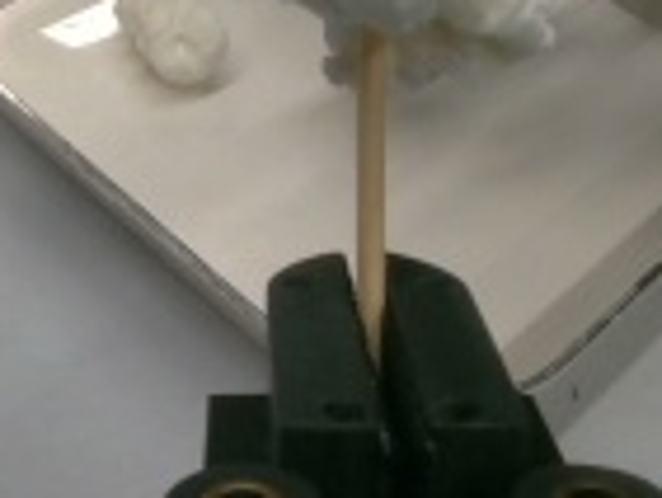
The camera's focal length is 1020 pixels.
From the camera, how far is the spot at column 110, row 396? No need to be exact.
about 0.16 m

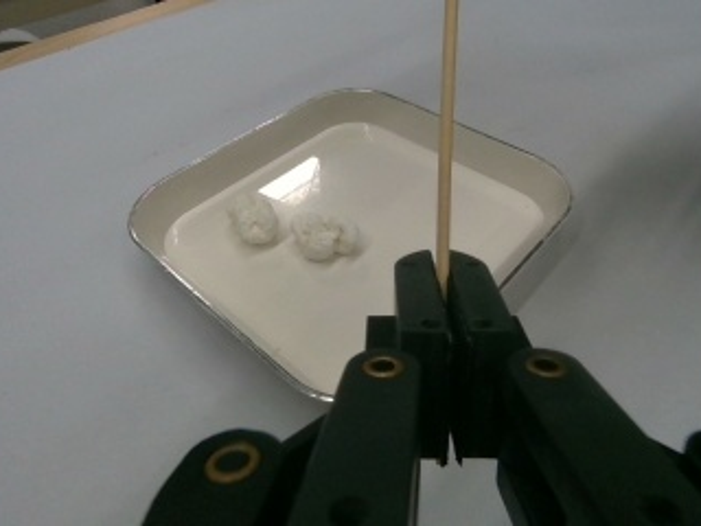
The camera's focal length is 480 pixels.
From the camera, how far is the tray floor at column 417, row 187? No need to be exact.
about 0.23 m

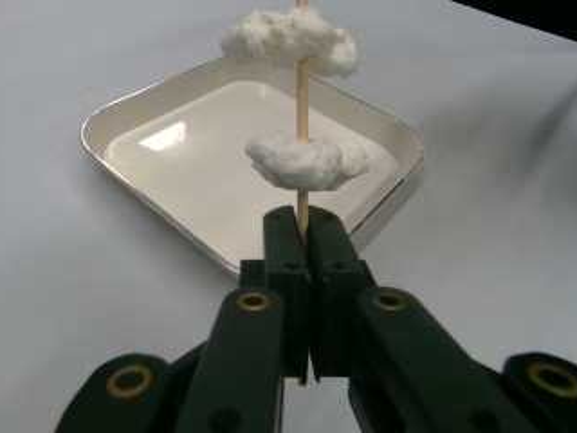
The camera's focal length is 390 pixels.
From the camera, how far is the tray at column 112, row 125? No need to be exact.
about 0.21 m

